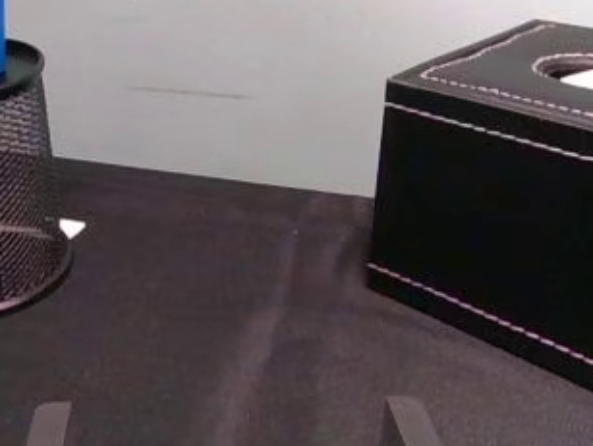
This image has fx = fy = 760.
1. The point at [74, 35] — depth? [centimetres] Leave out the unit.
71
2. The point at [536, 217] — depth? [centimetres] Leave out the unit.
28
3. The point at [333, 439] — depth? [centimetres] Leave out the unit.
26
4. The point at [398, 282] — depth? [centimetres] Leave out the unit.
33
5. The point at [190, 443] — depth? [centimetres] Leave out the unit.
25
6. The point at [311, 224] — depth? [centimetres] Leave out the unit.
39
